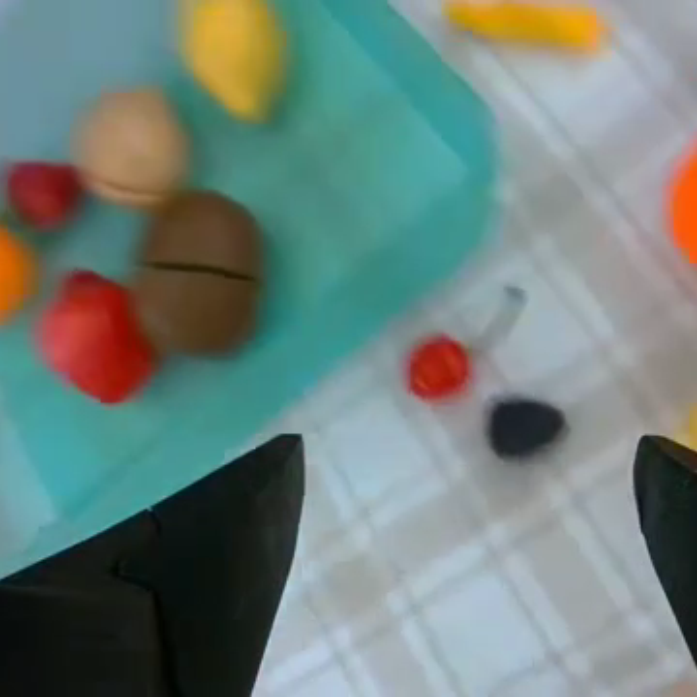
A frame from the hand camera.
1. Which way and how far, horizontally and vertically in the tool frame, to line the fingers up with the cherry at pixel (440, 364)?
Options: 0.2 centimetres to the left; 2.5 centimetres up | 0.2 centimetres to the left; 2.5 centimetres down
0.2 centimetres to the left; 2.5 centimetres down
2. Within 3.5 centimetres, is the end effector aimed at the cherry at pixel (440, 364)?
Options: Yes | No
Yes
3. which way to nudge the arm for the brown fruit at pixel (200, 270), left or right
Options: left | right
left
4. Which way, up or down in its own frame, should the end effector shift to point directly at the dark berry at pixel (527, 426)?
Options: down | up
down
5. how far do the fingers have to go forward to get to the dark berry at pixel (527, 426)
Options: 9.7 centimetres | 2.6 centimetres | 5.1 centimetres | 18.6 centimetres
9.7 centimetres
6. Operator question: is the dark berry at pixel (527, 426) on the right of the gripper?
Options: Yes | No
Yes
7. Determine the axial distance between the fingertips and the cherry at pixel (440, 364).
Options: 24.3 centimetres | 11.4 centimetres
11.4 centimetres
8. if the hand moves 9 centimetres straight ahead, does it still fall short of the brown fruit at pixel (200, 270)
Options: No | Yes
Yes
